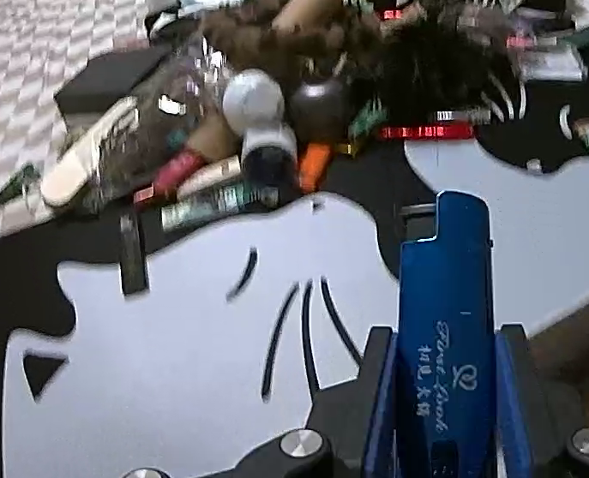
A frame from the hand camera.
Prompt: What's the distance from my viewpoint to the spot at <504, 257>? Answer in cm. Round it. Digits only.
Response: 30

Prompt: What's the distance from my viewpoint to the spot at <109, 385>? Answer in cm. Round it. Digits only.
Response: 30

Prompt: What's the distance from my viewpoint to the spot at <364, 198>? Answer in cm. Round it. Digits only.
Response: 37

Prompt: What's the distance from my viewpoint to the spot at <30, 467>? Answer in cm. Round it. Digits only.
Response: 26

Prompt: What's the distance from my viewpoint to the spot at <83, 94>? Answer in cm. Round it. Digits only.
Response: 51

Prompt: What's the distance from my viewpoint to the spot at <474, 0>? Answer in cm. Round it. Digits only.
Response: 45

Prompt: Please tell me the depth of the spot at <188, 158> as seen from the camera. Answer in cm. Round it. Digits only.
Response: 42

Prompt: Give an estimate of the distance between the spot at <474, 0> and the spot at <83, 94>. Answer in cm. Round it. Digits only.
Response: 41

